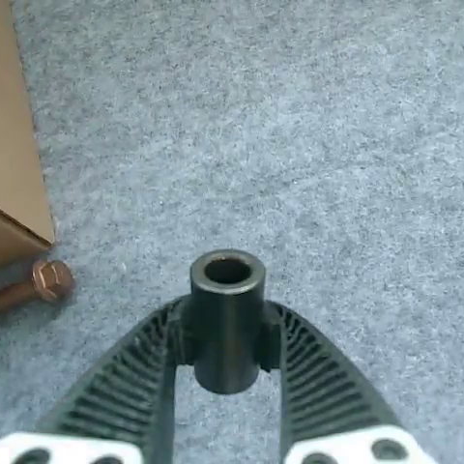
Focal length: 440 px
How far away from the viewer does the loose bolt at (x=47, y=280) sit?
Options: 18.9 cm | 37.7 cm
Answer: 18.9 cm
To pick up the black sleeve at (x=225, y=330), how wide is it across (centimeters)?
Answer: 1.9 cm
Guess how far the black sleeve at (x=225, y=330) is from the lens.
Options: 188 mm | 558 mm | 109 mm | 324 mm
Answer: 109 mm
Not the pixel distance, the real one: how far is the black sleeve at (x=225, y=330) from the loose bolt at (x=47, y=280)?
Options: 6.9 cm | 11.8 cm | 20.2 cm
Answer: 11.8 cm
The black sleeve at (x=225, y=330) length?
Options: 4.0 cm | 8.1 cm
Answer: 4.0 cm
